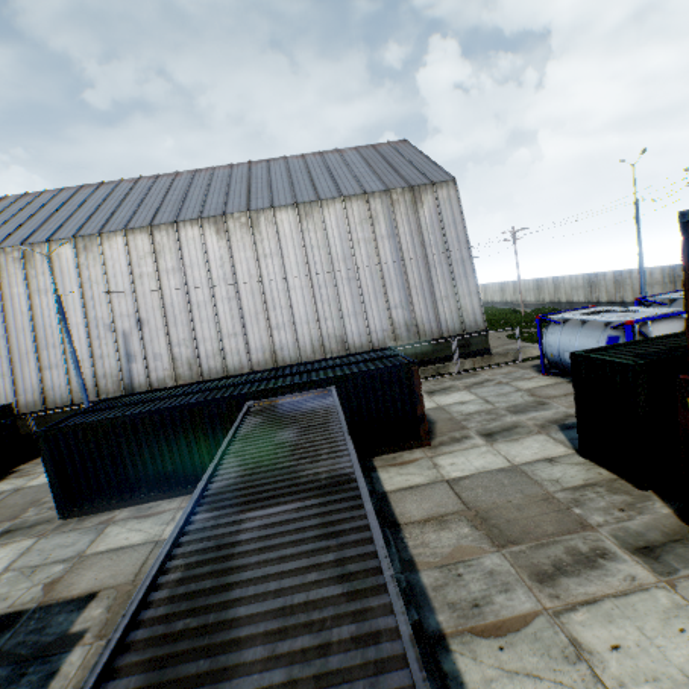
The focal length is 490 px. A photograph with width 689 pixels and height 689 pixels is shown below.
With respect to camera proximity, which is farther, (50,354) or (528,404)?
(50,354)

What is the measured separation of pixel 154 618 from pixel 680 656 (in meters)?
6.78

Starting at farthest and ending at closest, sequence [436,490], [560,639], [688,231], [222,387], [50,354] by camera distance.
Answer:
[50,354] → [222,387] → [436,490] → [688,231] → [560,639]

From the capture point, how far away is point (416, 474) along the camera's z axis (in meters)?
14.1

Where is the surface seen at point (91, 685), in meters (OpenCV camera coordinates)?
(-1.89, 2.57, 3.60)

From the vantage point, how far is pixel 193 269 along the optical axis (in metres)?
29.4

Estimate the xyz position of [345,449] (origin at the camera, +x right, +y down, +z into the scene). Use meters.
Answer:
(0.03, 1.87, 8.46)

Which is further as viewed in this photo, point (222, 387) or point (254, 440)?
point (222, 387)

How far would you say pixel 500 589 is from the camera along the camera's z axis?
27.1ft

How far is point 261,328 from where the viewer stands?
29.0 metres

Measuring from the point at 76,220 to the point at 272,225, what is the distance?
505 inches

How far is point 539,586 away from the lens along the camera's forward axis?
321 inches

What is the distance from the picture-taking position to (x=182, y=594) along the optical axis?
4.81 meters

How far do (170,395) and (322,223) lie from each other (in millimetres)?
15965

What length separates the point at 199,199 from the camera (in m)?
33.1

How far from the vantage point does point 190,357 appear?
2867 cm

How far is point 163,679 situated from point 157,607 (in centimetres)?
107

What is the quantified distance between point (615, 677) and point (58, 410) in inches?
1054

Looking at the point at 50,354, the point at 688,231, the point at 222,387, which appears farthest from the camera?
the point at 50,354

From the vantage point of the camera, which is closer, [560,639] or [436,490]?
[560,639]

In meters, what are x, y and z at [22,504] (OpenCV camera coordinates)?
(-11.81, 5.92, 18.10)

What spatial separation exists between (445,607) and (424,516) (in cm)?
341

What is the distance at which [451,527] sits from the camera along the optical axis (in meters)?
10.7
